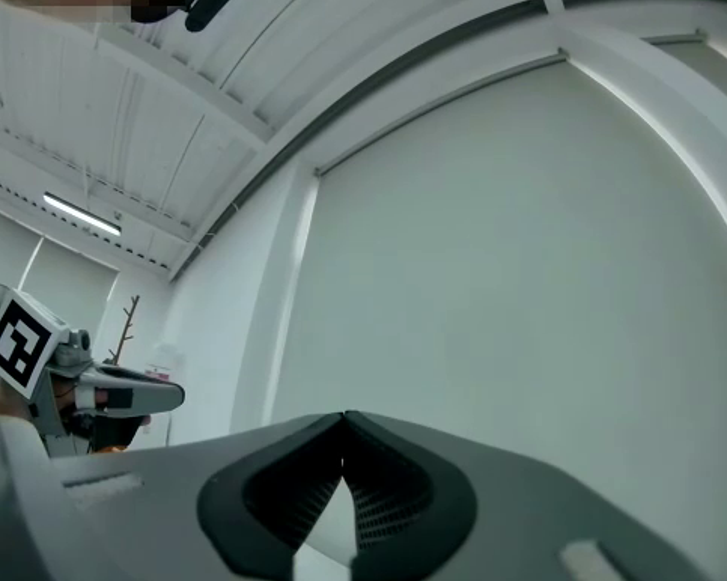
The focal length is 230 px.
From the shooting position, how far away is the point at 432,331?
627 millimetres

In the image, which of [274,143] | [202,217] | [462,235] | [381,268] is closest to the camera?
[462,235]

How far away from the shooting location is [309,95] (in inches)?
53.15

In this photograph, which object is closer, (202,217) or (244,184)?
(244,184)

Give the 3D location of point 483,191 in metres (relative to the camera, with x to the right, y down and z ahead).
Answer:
(0.420, -0.344, 0.722)

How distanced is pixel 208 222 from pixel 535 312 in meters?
3.054

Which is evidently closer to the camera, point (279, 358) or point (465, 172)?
point (465, 172)

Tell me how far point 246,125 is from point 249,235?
84.6 cm

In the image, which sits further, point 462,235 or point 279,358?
point 279,358

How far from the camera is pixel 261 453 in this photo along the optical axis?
6.2 cm

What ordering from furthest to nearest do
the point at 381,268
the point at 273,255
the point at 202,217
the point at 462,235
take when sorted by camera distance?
the point at 202,217
the point at 273,255
the point at 381,268
the point at 462,235

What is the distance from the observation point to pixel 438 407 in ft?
1.712

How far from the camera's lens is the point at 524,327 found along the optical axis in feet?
1.606

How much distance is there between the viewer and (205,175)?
197.8cm

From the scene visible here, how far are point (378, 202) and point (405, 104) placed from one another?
30.01 inches

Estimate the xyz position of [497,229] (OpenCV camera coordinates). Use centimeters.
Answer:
(40.9, -18.8, 63.9)

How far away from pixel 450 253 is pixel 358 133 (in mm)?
1185

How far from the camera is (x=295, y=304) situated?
1080 mm

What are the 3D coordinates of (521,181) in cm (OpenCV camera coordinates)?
(52.7, -36.6, 64.7)

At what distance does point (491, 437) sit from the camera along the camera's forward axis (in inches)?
16.53

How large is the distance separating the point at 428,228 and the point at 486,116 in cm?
68.1

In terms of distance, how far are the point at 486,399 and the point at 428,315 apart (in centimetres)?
28.0

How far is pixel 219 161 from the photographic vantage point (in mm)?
1855
